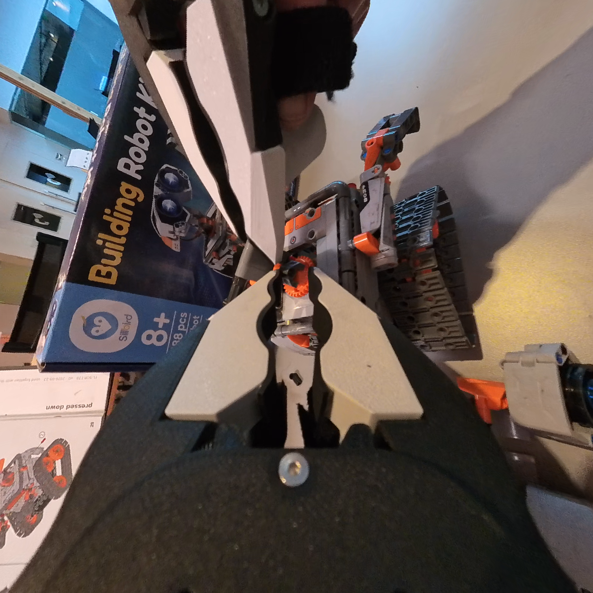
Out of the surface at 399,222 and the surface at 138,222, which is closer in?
The surface at 399,222.
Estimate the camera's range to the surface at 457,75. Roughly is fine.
About 24 cm.
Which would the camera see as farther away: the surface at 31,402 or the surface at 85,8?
The surface at 85,8.
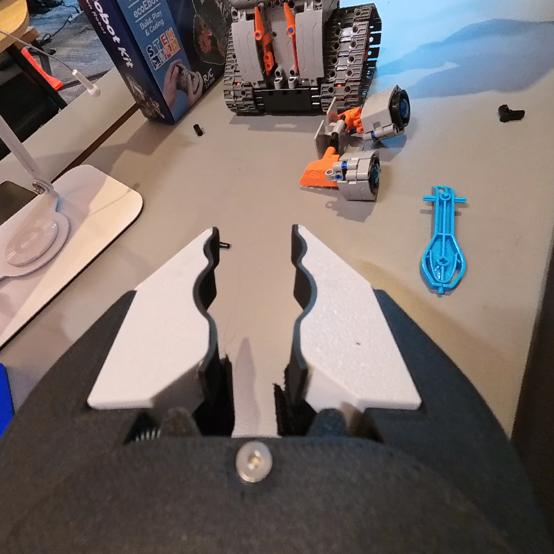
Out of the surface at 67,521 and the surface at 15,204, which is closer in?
The surface at 67,521.
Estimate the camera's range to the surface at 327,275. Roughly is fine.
About 10 cm.
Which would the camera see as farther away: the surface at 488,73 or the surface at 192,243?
The surface at 488,73.
